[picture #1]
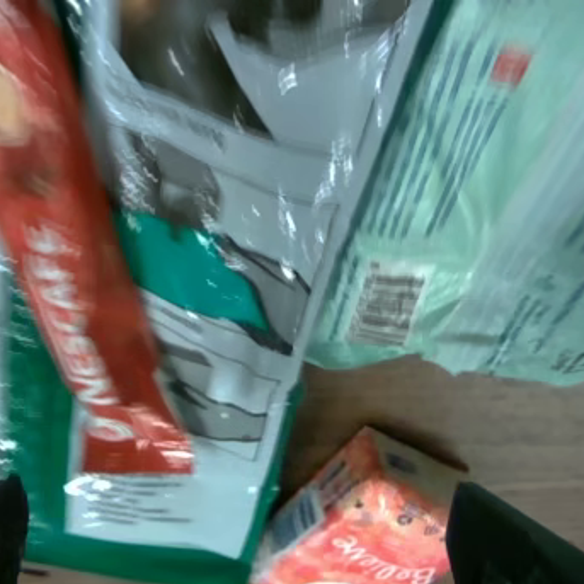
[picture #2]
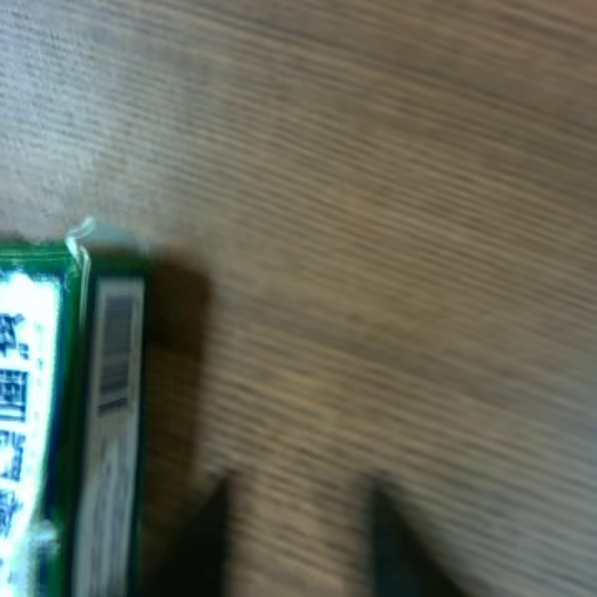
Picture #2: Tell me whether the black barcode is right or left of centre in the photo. left
